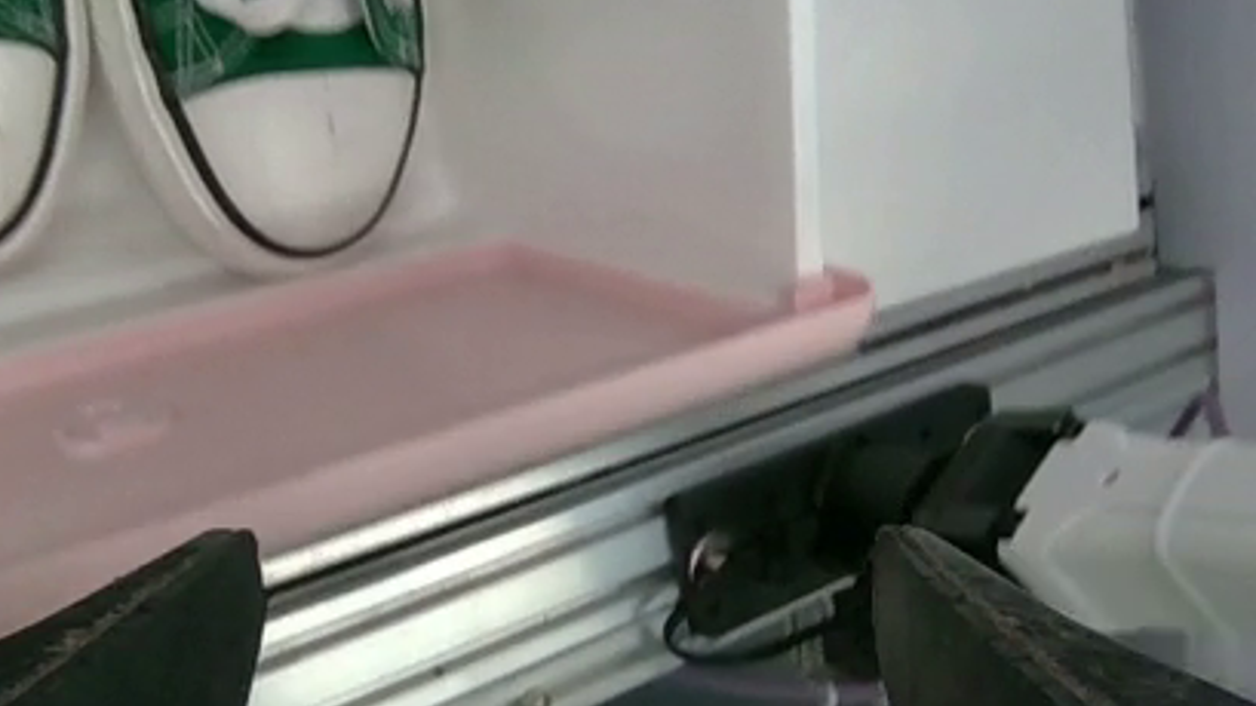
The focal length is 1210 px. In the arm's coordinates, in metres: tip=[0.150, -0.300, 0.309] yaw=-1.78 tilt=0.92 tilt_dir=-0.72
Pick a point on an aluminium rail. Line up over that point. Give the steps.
Aluminium rail: pixel (634, 560)
Where the gripper would land: (345, 472)
Offset right in the image ≈ 0.210 m
Offset up in the image ≈ -0.087 m
Image right, in the arm's axes = (cos(yaw), sin(yaw)) = (cos(-1.78), sin(-1.78)) = (-0.208, -0.978)
Image up, in the arm's axes = (-sin(yaw), cos(yaw)) = (0.978, -0.208)
Move = offset right × image right + offset up × image up = 0.210 × (-0.208, -0.978) + (-0.087) × (0.978, -0.208) = (-0.129, -0.187) m
New position = tip + move = (0.150, -0.300) + (-0.129, -0.187) = (0.021, -0.487) m
Length of the move = √((-0.129)² + (-0.187)²) = 0.227 m
Lined up already (within 0.02 m)? 0.227 ≥ 0.02, so no
